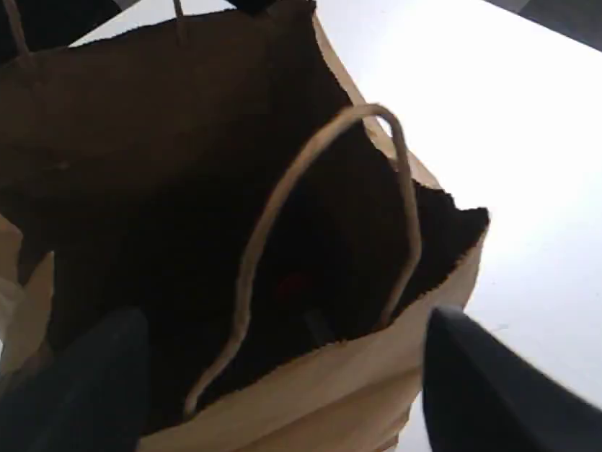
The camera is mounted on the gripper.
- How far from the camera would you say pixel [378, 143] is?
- 28.2 cm.
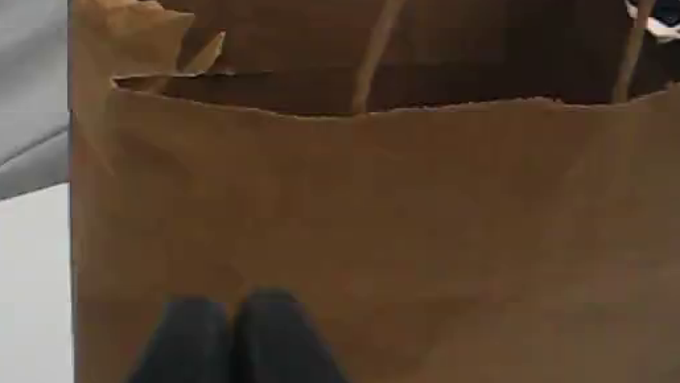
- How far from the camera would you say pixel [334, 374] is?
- 10.1 cm.
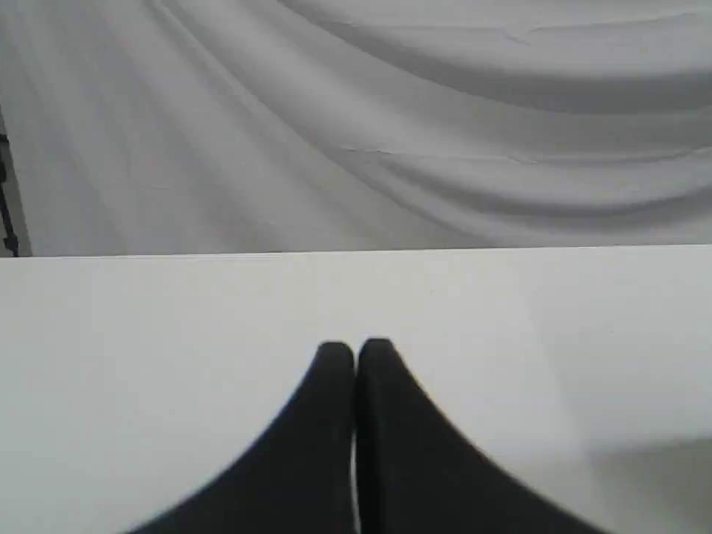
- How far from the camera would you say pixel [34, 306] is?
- 64.7 cm.
